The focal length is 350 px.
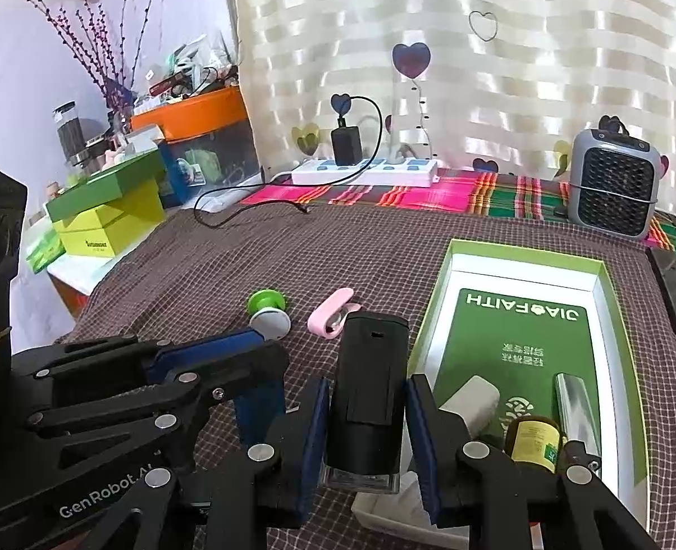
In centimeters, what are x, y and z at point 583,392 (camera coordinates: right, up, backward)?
(15.3, -7.2, -16.7)

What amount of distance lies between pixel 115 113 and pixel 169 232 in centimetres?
50.8

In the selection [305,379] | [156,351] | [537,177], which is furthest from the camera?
[537,177]

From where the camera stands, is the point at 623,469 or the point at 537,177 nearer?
the point at 623,469

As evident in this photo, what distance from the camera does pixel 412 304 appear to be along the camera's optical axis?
0.292 m

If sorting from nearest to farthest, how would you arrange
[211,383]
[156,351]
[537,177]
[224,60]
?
[211,383]
[156,351]
[537,177]
[224,60]

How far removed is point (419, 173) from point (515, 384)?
1.287 feet

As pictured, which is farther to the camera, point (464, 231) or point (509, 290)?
point (464, 231)

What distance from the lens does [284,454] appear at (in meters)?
0.078

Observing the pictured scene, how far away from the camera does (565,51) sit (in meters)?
0.359

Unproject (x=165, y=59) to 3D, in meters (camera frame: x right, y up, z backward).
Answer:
(-0.394, 0.486, -0.591)

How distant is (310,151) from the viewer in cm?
71.4

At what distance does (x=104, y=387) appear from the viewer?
122 mm

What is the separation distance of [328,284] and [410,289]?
0.265 feet

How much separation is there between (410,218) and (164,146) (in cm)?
52.5

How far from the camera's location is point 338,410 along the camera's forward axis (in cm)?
10.8

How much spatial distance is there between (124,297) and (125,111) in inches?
24.60

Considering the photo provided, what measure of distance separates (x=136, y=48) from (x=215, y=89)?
1.330ft

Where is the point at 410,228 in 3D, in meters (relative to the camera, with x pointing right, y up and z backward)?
(0.087, 0.057, -0.413)

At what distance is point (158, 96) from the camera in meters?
0.572

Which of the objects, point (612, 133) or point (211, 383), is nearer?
point (211, 383)

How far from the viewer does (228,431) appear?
0.212 m

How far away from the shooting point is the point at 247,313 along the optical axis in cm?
31.8
